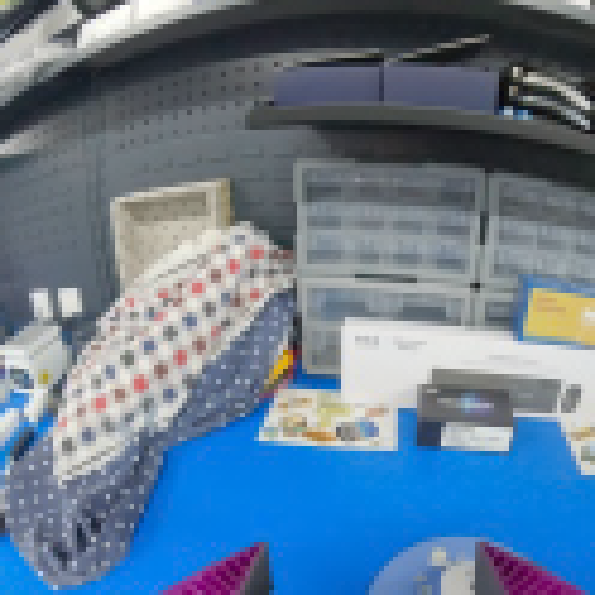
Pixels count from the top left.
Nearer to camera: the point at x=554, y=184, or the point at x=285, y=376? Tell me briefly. The closer one is the point at x=554, y=184.
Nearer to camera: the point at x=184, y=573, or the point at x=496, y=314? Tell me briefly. The closer one is the point at x=184, y=573.
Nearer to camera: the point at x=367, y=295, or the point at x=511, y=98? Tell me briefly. The closer one is the point at x=511, y=98.
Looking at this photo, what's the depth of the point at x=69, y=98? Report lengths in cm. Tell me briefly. It's 87.1 cm away.
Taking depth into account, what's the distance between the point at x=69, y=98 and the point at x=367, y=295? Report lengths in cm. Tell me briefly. 93.2 cm or so.
